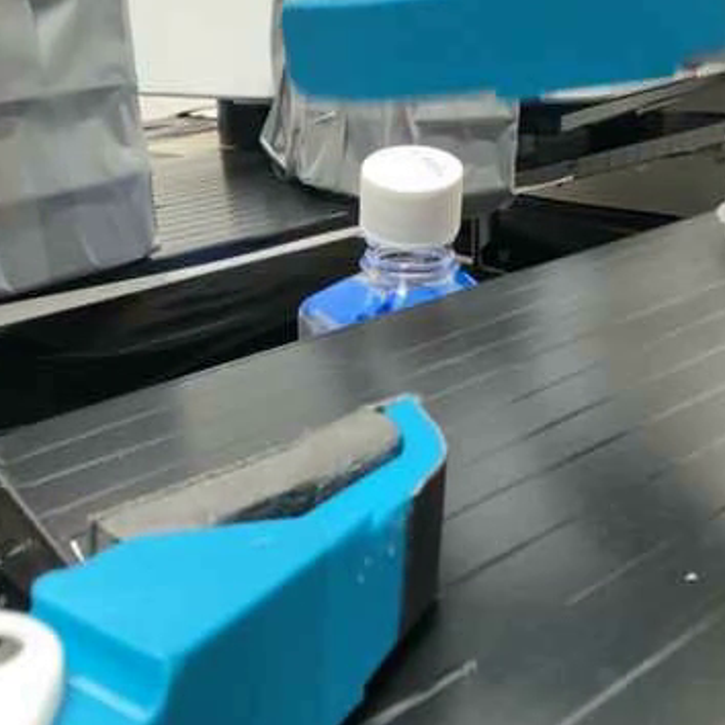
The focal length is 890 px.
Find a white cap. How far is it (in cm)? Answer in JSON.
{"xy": [408, 181], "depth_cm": 33.7}
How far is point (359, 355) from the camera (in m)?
0.276
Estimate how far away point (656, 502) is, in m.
0.190
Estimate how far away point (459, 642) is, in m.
0.152
